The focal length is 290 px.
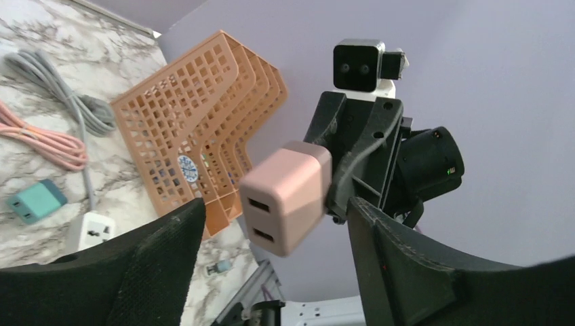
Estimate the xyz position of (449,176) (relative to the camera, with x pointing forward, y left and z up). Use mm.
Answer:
(295, -161, -10)

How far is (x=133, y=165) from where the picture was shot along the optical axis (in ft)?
1.864

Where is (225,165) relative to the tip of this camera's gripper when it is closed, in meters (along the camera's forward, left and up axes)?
(0.650, 0.169, 0.022)

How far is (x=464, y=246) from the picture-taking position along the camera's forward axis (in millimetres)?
738

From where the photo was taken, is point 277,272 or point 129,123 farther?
point 277,272

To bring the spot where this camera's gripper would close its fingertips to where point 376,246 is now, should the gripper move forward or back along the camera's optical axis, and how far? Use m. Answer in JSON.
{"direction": "back", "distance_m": 0.047}

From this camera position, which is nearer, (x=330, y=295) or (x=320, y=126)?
(x=320, y=126)

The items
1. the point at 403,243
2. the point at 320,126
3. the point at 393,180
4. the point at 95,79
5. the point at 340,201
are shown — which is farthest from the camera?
the point at 95,79

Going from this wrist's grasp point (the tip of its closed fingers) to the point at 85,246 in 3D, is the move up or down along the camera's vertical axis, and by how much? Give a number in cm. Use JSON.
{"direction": "down", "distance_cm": 9.0}

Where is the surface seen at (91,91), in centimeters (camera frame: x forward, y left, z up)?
(54.8, 37.4, 14.2)

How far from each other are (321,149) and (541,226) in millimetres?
807

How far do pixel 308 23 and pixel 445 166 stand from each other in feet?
2.068

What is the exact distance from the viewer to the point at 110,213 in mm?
479

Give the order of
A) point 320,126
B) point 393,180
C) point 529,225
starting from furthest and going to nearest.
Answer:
1. point 529,225
2. point 393,180
3. point 320,126

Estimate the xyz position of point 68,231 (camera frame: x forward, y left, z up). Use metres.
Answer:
(0.409, 0.311, -0.091)

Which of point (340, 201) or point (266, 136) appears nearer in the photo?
point (340, 201)

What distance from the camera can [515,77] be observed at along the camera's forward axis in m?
0.671

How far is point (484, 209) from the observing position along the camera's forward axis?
71.7 centimetres

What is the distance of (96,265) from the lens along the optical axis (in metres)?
0.066

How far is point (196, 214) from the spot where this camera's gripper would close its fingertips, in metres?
0.039

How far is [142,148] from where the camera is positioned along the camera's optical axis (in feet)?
1.877

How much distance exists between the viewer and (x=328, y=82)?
78.4cm

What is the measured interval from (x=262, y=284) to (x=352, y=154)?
27.89 inches

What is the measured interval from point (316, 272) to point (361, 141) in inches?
28.82

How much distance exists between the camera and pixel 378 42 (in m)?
0.255

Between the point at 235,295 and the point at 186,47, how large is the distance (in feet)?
2.322

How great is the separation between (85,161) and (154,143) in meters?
0.129
